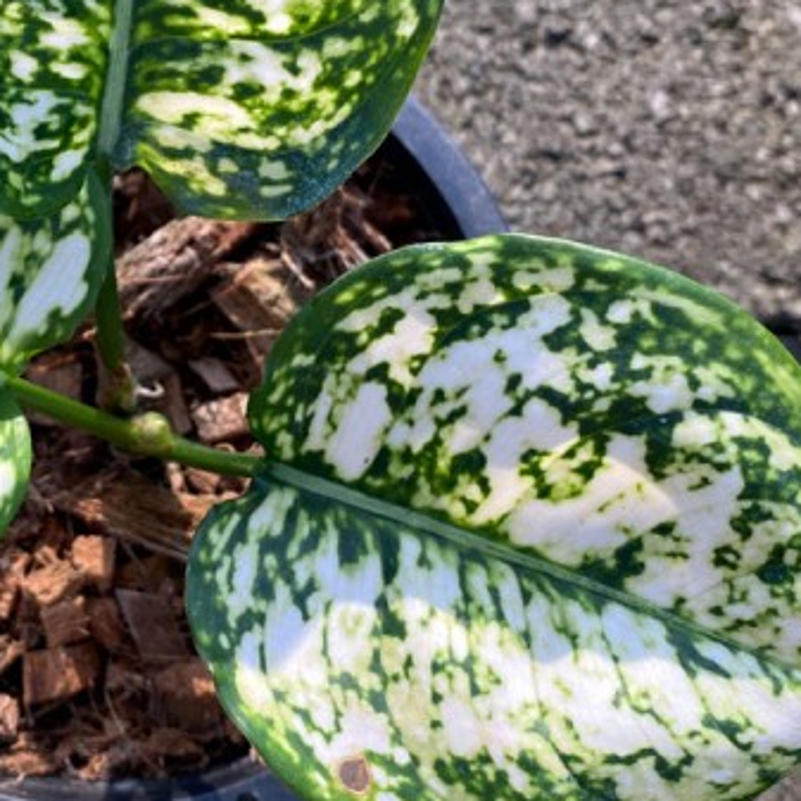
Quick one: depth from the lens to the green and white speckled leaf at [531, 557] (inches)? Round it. 15 inches
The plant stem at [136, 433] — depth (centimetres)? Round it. 42 centimetres
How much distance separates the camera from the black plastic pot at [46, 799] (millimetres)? 457 millimetres
